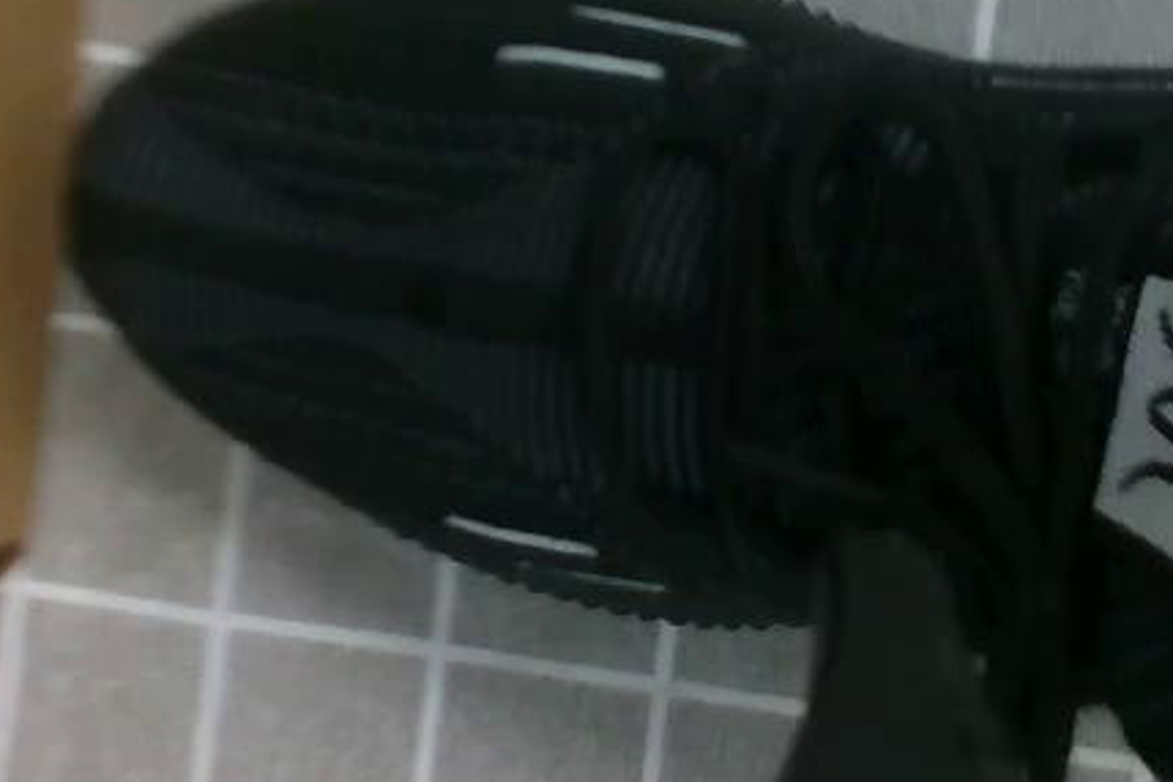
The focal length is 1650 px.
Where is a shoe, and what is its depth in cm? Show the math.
Location: (641, 280)
Edge pixels: (755, 626), (844, 25)
Size in the image = √((844 − 755)² + (626 − 25)²) = 608 px
Real size ≈ 9.1 cm
Depth = focal length × real size ÷ size in the image = 1650 × 9.1 ÷ 608 = 24.7 cm
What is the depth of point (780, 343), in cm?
22.3
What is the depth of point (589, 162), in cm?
23.3
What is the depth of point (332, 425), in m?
0.247
